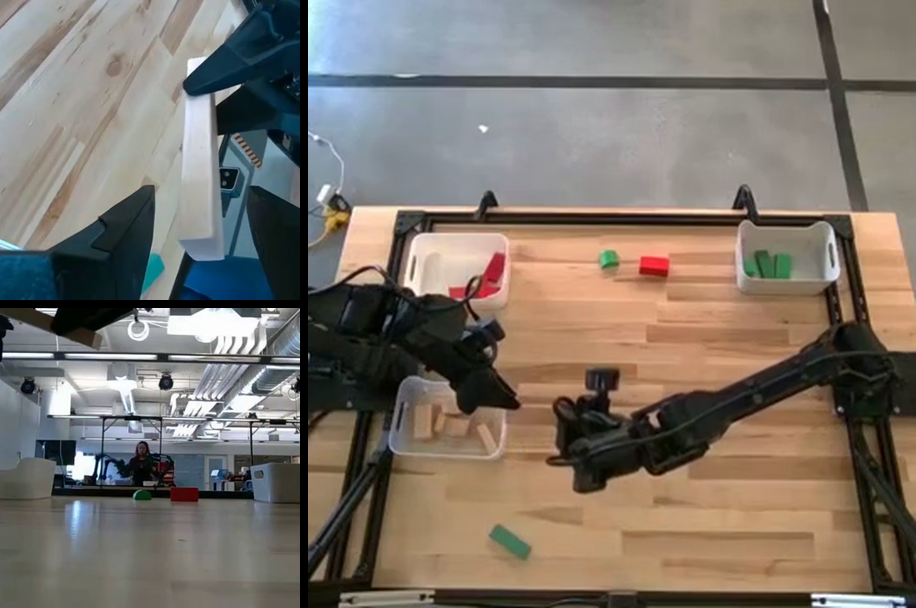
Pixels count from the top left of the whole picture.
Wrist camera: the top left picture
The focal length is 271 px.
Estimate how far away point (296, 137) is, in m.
0.192
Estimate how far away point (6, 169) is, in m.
0.250
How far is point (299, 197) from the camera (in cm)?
284.9
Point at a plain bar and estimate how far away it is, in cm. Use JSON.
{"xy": [197, 170], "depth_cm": 12.4}
